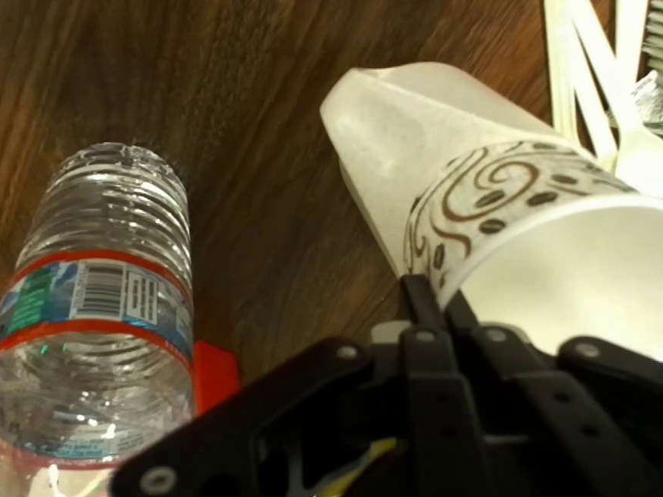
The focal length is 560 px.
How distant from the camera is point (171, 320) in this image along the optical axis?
0.181m

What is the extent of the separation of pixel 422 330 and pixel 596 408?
0.042 meters

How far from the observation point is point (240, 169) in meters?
0.291

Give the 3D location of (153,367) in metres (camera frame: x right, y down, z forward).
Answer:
(-0.051, 0.034, 0.161)

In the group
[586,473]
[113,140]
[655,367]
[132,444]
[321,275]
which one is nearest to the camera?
[586,473]

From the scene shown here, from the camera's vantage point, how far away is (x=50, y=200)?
0.226 metres

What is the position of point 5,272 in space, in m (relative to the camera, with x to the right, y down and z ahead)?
(-0.172, 0.013, 0.296)

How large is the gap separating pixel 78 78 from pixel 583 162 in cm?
21.1

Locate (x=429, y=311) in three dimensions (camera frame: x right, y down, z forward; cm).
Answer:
(2.5, 1.6, 14.3)

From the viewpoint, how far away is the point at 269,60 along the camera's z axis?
26.3 cm

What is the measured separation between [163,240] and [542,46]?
0.214m

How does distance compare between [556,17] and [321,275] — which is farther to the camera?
[321,275]

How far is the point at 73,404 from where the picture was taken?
145 millimetres

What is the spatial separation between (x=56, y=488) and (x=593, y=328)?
168 mm

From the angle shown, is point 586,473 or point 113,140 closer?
point 586,473

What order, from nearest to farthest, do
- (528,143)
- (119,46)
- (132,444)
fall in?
(132,444)
(528,143)
(119,46)

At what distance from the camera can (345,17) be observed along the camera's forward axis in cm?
25.9

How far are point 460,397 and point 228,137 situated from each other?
0.213 metres

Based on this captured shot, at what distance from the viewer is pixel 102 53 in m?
0.245

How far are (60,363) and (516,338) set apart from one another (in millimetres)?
117

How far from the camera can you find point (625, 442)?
8.6cm

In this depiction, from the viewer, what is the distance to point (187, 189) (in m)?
0.291

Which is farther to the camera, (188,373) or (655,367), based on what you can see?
(188,373)
